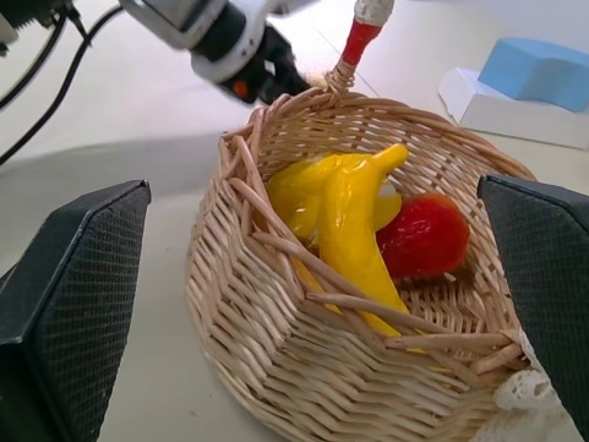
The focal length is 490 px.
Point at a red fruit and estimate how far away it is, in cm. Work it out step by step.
Position in the image: (423, 236)
Edge pixels: (413, 196), (433, 275)
Size in the image = sqrt((433 - 413)^2 + (275 - 196)^2) = 81 px
Actual size: about 4.9 cm
Distance = focal length * actual size / size in the image = 490 * 4.9 / 81 = 29.6 cm
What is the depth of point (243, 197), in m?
0.206
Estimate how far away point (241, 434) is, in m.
0.217
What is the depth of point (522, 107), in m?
0.513
